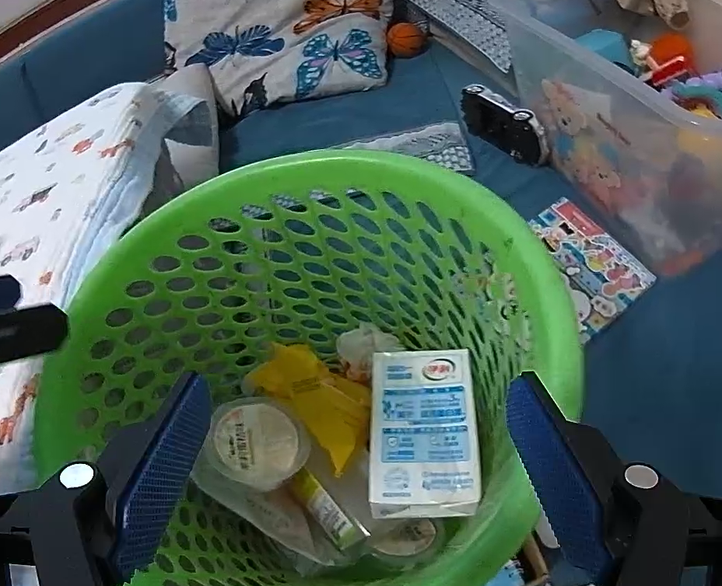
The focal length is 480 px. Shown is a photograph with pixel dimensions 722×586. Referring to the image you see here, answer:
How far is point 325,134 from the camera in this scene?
35.18 inches

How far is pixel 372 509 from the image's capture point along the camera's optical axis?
0.872ft

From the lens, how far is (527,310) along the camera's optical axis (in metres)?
0.205

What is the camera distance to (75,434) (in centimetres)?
21.7

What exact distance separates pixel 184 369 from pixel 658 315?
49.0cm

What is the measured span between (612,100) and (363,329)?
361 mm

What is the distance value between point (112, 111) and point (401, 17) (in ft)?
2.845

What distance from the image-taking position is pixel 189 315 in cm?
31.9

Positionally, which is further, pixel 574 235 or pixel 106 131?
pixel 574 235

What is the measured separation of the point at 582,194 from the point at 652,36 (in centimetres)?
30.7

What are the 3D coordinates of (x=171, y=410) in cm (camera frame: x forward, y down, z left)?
(9.6, 2.6, 4.1)

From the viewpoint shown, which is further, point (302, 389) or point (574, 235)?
point (574, 235)

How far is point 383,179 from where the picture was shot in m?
0.270

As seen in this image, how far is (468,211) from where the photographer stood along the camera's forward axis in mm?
237

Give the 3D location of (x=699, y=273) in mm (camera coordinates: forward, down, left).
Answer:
(489, -15, -420)

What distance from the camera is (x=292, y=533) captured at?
0.952ft

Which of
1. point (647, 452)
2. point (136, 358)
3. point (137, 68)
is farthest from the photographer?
point (137, 68)

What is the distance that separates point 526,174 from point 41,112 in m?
1.303

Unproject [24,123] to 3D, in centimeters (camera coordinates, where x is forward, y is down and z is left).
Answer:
(110.3, -48.2, 100.5)

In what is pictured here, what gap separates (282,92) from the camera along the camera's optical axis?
0.982m

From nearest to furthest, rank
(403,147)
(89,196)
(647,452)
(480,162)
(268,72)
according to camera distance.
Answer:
(89,196)
(647,452)
(480,162)
(403,147)
(268,72)

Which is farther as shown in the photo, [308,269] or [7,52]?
[7,52]

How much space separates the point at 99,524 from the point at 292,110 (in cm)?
102.2
